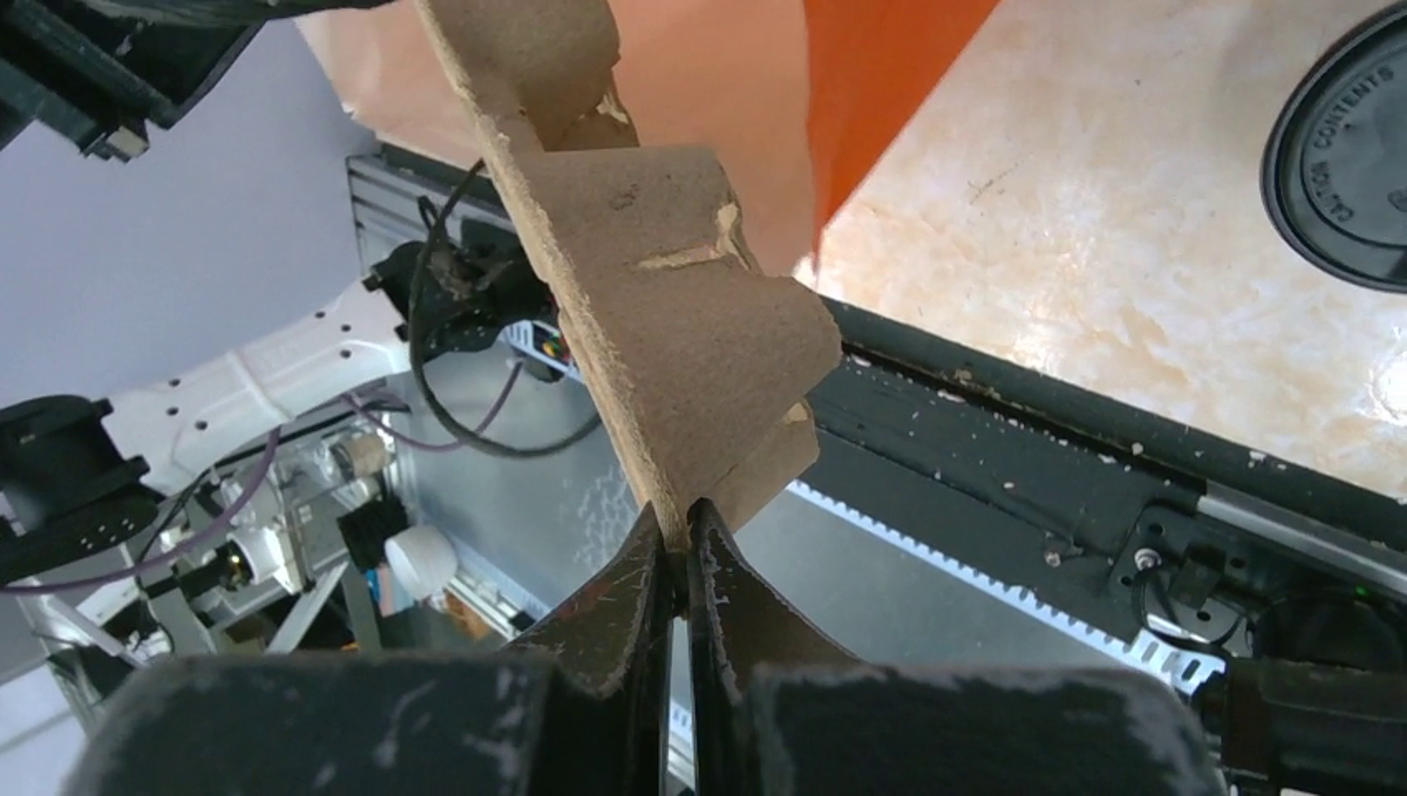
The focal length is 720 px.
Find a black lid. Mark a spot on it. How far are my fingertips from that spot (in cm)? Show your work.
Where the fingertips would meet: at (685, 502), depth ≈ 14.9 cm
Black lid: at (1336, 153), depth ≈ 22.0 cm
Forward = object depth − fingertip depth = 22.0 − 14.9 = 7.1 cm
Right of the fingertips ≈ 20.0 cm
Down from the fingertips ≈ -9.8 cm
Straight-line distance = √(forward² + right² + down²) = √(7.1² + 20.0² + (-9.8)²) = 23.4 cm
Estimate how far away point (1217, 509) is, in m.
0.384
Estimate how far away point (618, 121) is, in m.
0.183
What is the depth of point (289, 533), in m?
1.360
